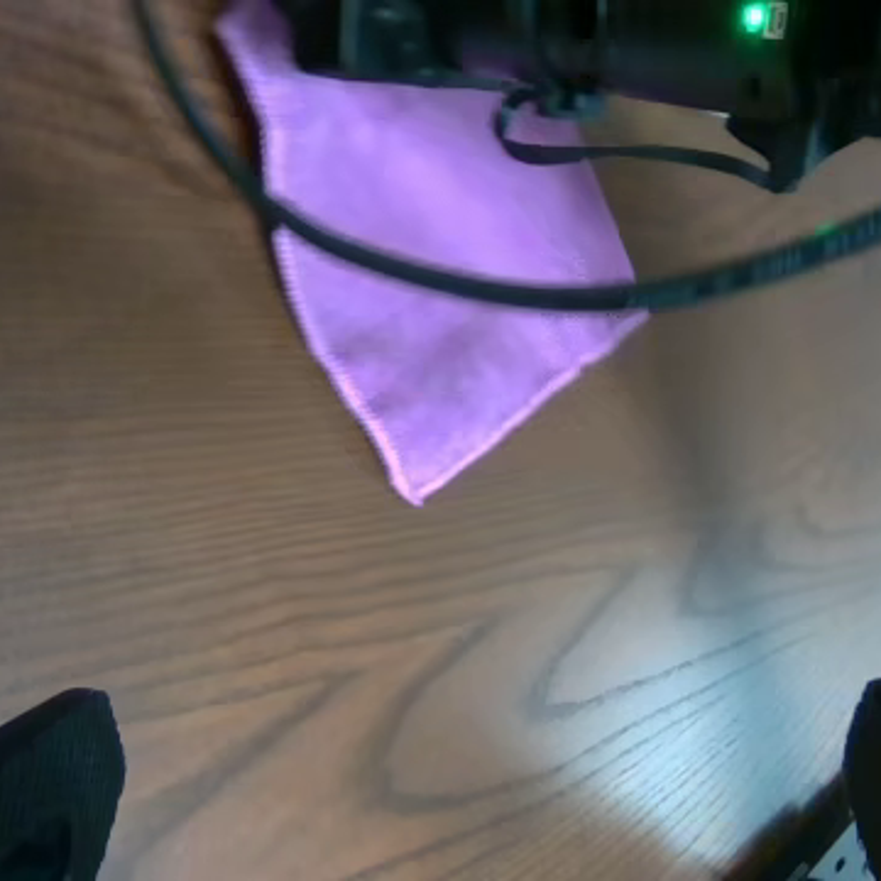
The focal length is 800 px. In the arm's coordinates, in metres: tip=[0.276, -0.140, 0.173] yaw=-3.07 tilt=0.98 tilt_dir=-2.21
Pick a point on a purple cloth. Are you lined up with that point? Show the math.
Purple cloth: at (382, 157)
Spot straight below the gripper: (8, 657)
Offset right in the image ≈ 0.119 m
Offset up in the image ≈ 0.208 m
Image right, in the arm's axes = (cos(yaw), sin(yaw)) = (cos(-3.07), sin(-3.07)) = (-0.997, -0.072)
Image up, in the arm's axes = (-sin(yaw), cos(yaw)) = (0.072, -0.997)
Move = offset right · image right + offset up · image up = 0.119 · (-0.997, -0.072) + 0.208 · (0.072, -0.997) = (-0.104, -0.216) m
Goal = tip + move = (0.276, -0.140) + (-0.104, -0.216) = (0.172, -0.356) m
Distance to move = √((-0.104)² + (-0.216)²) = 0.240 m
Lined up (within 0.02 m)? 0.240 ≥ 0.02, so no
